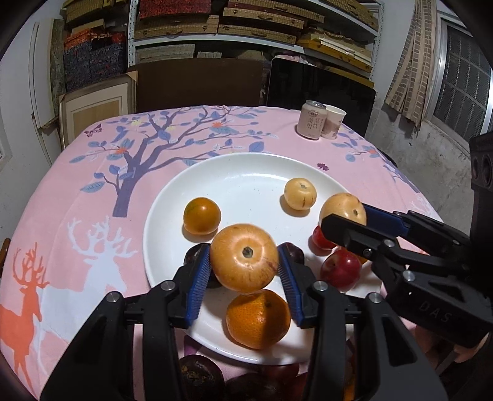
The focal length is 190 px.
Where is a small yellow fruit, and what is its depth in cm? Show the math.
Pixel: (299, 194)
Opposite edges: (300, 177), (300, 211)
Apparent span = 211 - 177 = 34 px
True span ~ 4.1 cm
Distance from the camera = focal length * true span / apparent span = 190 * 4.1 / 34 = 22.9 cm
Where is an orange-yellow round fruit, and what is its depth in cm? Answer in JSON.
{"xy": [244, 262], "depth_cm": 10.1}
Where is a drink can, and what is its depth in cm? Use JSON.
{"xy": [313, 120], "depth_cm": 40.4}
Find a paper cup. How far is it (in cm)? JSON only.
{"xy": [334, 122], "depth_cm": 42.4}
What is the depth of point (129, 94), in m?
0.877
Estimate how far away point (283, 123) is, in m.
0.484
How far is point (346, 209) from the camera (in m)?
0.122
